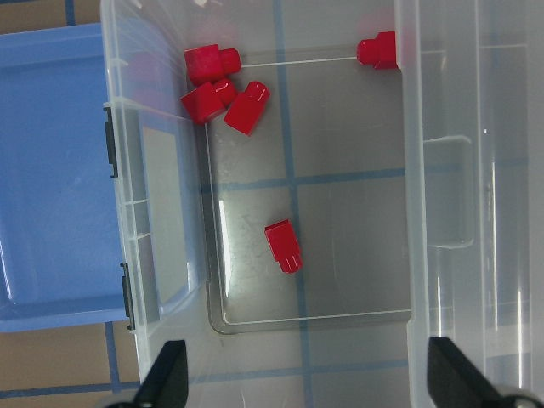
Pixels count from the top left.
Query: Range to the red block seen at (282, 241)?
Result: 43.7 centimeters, roughly.
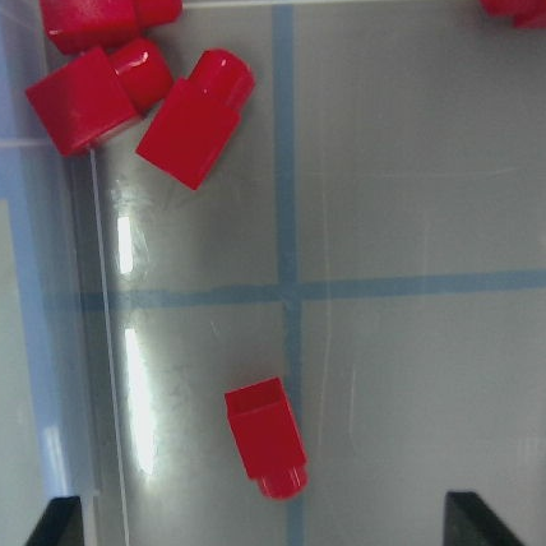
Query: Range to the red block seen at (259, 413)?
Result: 28.4 centimeters, roughly.
